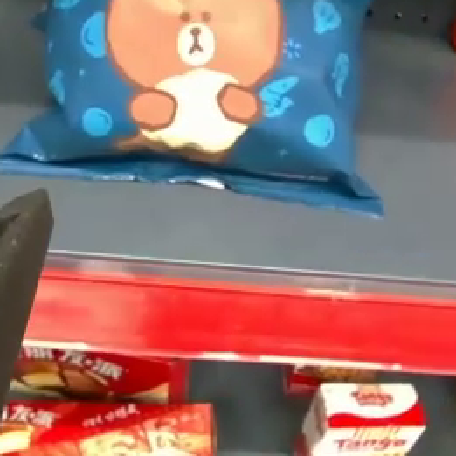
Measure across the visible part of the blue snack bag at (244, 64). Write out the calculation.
True size ≈ 16.6 cm
Edge pixels: (48, 64), (359, 64)
Apparent size = 359 - 48 = 311 px
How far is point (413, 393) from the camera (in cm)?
58.6
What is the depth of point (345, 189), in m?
0.338
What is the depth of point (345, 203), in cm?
33.5
